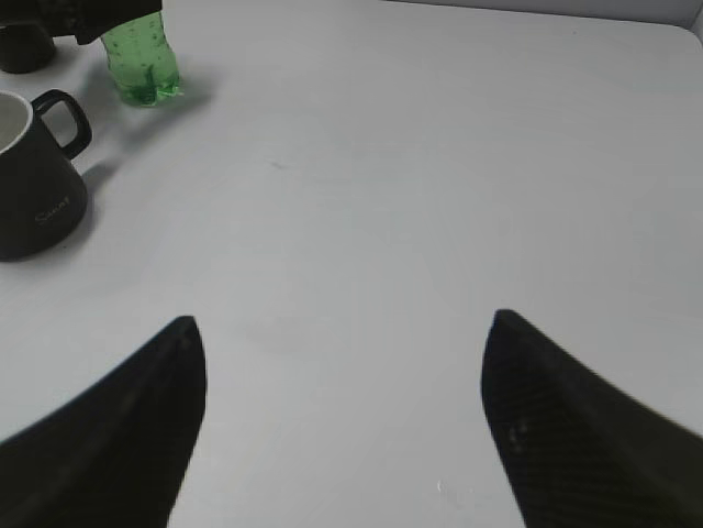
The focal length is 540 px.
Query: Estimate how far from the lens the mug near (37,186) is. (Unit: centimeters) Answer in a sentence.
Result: Relative to the camera, the mug near (37,186) sits at a depth of 36.7 cm.
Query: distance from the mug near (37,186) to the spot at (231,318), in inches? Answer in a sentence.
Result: The distance of the mug near (37,186) from the spot at (231,318) is about 6.2 in.
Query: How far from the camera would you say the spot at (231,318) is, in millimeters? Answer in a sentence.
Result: From the viewpoint of this photo, the spot at (231,318) is 365 mm away.
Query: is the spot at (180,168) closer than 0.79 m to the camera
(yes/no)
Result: yes
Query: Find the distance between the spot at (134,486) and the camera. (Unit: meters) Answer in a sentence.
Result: Measured from the camera, the spot at (134,486) is 0.084 m away.
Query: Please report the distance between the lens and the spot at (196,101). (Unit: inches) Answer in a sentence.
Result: Relative to the camera, the spot at (196,101) sits at a depth of 20.1 in.
